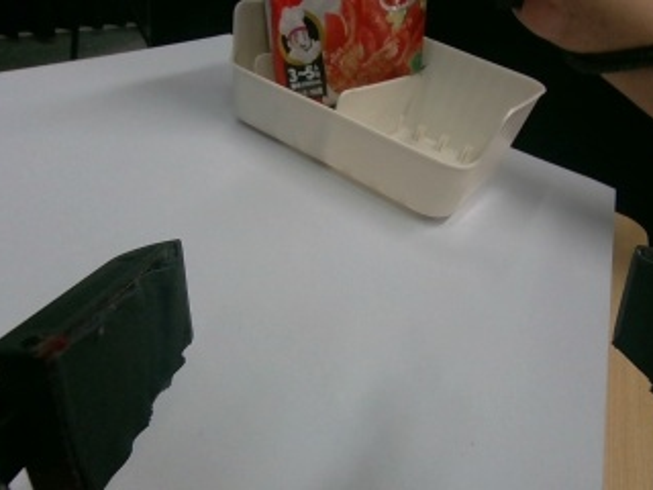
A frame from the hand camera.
the depth at the spot at [17, 207], in cm? Round it.
Relative to the camera, the spot at [17, 207] sits at a depth of 26 cm.
What is the distance between the camera and the spot at [237, 225], in cm? Round it.
Judging by eye, the spot at [237, 225] is 28 cm from the camera.
Is it the spot at [309, 125] or the spot at [231, 350] that's farther from the camera?
Comparing the spot at [309, 125] with the spot at [231, 350], the object at greater depth is the spot at [309, 125].
Compare the depth of the spot at [566, 25] and the spot at [627, 405]; which is closer to the camera?
Measured from the camera, the closer of the spot at [566, 25] and the spot at [627, 405] is the spot at [627, 405].
Looking at this photo, what's the depth of the spot at [62, 152], in cm? Round it.
Along the camera's viewing axis, the spot at [62, 152] is 31 cm out.
